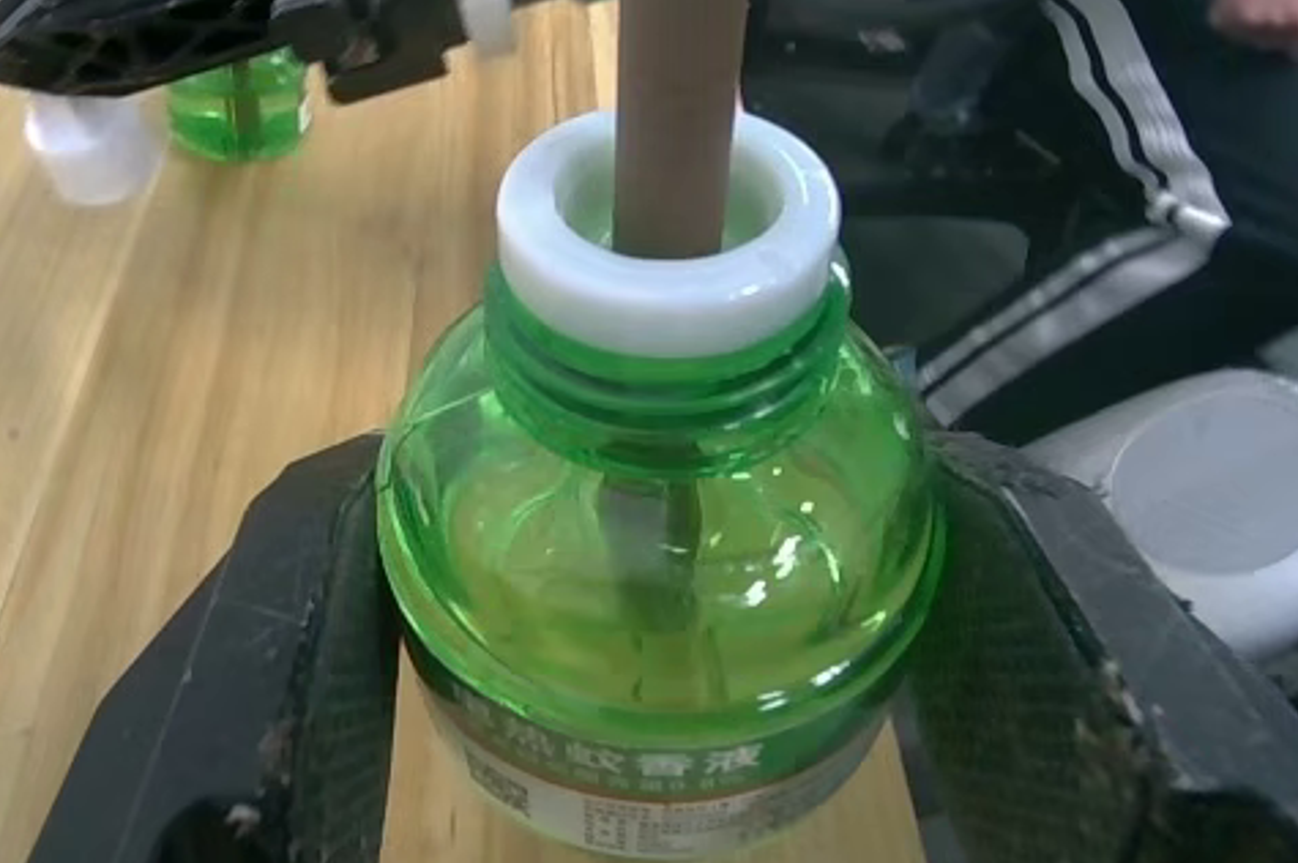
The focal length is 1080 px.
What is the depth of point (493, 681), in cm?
7.4
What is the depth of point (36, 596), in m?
0.215
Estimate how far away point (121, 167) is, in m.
0.262
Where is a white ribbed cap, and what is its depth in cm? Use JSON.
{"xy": [722, 301], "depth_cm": 6.1}
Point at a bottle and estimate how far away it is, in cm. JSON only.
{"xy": [659, 520], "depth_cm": 7.1}
